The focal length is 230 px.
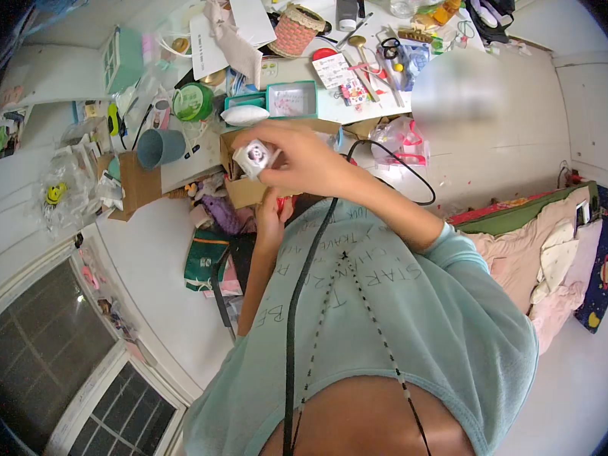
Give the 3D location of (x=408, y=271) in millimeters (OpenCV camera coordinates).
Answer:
(109, 45, 223)

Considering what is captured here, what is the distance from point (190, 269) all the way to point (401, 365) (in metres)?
1.046

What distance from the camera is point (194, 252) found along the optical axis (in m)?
1.076

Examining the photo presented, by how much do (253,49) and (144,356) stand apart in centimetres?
107.5

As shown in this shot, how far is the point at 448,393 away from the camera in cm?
11.1

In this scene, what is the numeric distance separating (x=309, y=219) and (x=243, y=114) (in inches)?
9.47

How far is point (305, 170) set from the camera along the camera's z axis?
0.228 meters

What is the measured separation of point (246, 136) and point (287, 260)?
0.658 feet

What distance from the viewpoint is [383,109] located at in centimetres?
46.1

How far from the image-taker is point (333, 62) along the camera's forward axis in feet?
1.359

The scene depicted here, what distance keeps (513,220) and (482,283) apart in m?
0.976

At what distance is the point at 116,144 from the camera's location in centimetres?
52.8

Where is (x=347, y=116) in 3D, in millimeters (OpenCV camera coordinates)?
(97, -253, 482)

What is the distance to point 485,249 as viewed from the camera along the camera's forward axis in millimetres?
766

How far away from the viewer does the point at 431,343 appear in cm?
14.8

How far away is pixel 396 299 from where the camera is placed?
196mm

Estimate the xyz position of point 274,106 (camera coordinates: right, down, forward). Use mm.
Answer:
(-67, -278, 480)
